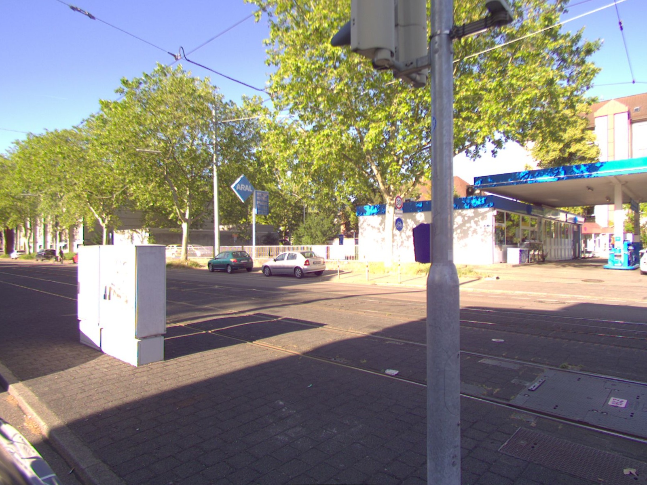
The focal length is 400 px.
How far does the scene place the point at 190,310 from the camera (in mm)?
9143

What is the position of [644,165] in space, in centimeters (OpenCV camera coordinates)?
(1436, -334, 1763)

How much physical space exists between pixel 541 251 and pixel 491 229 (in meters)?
6.20

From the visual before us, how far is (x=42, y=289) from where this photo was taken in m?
14.5

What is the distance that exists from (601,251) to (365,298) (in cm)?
4831

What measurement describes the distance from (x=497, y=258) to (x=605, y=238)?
107ft

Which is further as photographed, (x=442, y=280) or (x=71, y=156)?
(x=71, y=156)

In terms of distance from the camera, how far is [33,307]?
9.97 meters

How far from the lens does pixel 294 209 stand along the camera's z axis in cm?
6860

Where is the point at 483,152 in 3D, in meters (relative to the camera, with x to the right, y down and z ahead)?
(8.25, -4.49, 20.56)

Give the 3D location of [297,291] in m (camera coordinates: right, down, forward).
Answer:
(-0.82, 1.53, 13.09)

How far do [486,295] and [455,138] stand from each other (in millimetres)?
11994

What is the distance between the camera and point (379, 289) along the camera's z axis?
14.5 meters

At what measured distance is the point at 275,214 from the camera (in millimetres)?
55640

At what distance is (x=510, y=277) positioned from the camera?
17714 millimetres

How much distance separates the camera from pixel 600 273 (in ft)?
60.2

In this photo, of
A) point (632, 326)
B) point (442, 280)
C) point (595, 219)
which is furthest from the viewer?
point (595, 219)

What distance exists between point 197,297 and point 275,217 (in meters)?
41.0

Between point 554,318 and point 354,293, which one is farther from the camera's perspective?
point 354,293

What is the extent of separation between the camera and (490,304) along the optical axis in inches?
387

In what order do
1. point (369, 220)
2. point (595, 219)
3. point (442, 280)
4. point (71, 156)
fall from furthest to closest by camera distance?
1. point (595, 219)
2. point (71, 156)
3. point (369, 220)
4. point (442, 280)

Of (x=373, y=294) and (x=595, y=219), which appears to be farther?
(x=595, y=219)

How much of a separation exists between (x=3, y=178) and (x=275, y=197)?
43904mm
